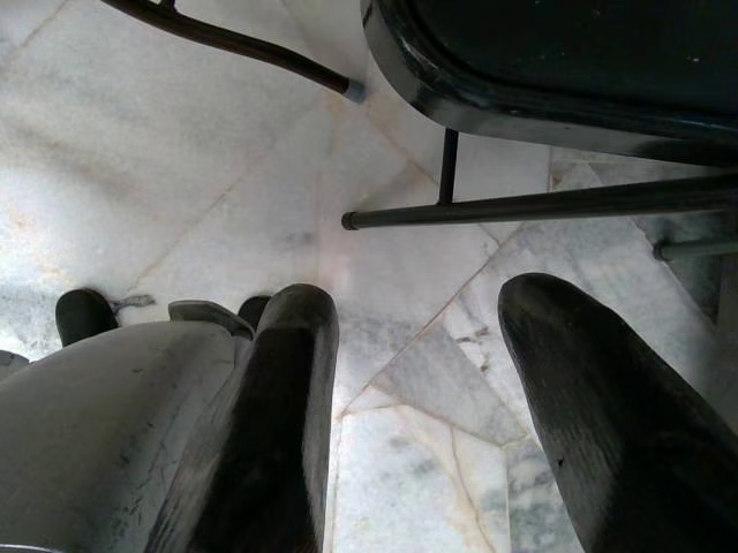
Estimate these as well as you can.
depth to the point at (634, 375): 0.065 metres.
the point at (39, 31) depth: 0.571 metres.
depth to the point at (132, 161): 0.604 metres.
range to the point at (487, 205): 0.416 metres.
nearer item, the point at (115, 207) vs the point at (653, 106): The point at (653, 106).
the point at (73, 161) depth (from camera): 0.600 metres.
distance the point at (132, 161) to the point at (653, 106): 0.589 metres.
